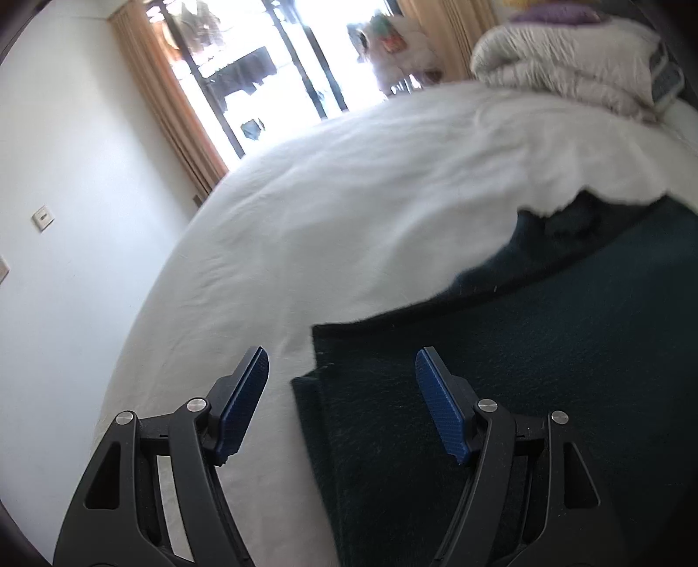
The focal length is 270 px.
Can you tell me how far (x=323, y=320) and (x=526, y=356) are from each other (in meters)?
0.154

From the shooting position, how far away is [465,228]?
0.239m

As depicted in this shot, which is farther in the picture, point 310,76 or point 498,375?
point 310,76

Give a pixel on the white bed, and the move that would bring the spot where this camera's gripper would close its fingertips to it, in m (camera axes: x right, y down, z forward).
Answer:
[371,209], offset (0.040, -0.125, 0.194)

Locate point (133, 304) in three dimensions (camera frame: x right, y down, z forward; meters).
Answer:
(-1.027, 0.106, 1.068)

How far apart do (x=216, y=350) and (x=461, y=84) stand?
56.74 inches

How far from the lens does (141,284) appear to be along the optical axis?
3.828ft

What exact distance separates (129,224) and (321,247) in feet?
4.747

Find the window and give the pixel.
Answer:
(279, 65)

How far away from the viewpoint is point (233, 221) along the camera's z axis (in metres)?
0.463

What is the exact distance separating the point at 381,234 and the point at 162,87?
2184 millimetres

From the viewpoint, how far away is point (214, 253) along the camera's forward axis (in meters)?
0.393

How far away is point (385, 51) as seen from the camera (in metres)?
1.314

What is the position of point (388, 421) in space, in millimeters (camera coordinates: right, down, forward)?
(26, 74, 130)

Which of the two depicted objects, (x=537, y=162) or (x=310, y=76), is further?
(x=310, y=76)

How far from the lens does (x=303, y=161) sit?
61.6 centimetres

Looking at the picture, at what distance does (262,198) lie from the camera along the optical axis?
1.639 feet

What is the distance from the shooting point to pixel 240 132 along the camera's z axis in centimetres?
201.5

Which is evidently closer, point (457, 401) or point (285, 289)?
point (457, 401)
